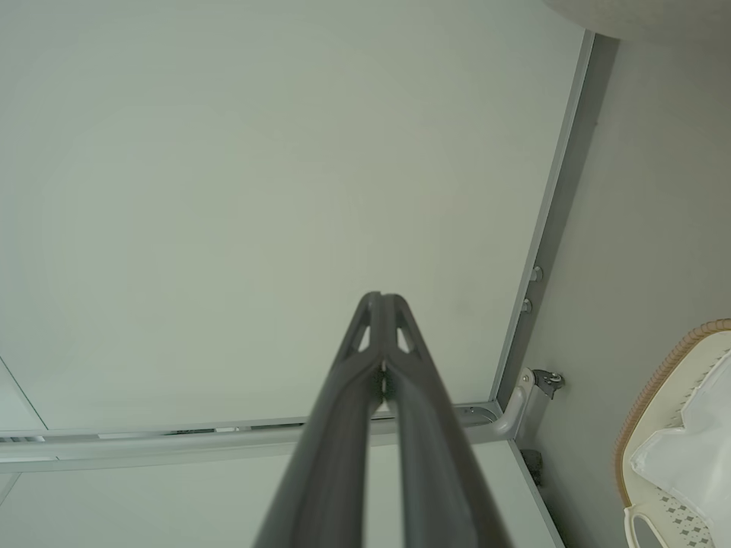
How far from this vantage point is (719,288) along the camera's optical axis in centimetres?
46.5

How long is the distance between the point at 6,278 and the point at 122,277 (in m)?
0.220

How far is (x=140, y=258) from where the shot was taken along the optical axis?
0.715m

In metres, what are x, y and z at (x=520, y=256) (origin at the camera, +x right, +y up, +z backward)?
(0.330, 0.037, -0.791)

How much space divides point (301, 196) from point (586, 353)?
25.02 inches

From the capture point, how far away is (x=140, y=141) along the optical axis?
2.025ft

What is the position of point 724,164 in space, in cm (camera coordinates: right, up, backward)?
(45.6, 14.0, -45.2)

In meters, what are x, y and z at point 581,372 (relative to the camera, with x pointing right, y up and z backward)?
(0.438, -0.200, -0.749)

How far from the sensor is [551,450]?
863 millimetres

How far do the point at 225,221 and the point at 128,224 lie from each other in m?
0.173

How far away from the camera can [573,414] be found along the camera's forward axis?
0.778 m

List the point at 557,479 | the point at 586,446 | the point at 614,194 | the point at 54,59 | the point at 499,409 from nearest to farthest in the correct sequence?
the point at 54,59 → the point at 614,194 → the point at 586,446 → the point at 557,479 → the point at 499,409

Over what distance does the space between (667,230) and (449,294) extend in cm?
40.5

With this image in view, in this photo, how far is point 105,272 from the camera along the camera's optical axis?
726 mm

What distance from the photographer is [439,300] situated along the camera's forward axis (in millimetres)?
835

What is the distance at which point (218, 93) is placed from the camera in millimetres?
594

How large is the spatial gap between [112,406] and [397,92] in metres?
0.973

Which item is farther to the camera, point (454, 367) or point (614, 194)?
point (454, 367)

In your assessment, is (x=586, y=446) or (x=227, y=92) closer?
(x=227, y=92)

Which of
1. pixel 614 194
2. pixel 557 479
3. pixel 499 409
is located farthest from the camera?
pixel 499 409

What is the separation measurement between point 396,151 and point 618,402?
0.595 metres

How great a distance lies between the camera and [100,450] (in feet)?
2.800

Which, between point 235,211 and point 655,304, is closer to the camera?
point 655,304
